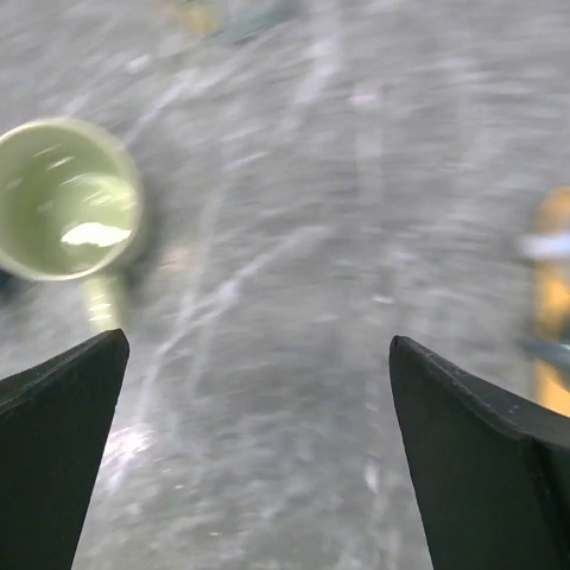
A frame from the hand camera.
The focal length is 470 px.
1. Report fingertip-to-pale mug @ (55, 200) range. No need to be exact. Tell me briefly.
Distance from the fingertips to the pale mug @ (55, 200): 250 millimeters.
